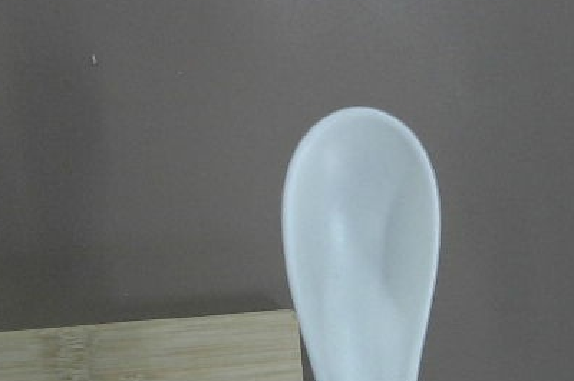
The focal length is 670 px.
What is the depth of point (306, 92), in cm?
29.8
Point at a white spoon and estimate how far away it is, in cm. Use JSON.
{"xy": [360, 195], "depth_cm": 17.1}
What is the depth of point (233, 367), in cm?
25.0
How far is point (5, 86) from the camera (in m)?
0.27
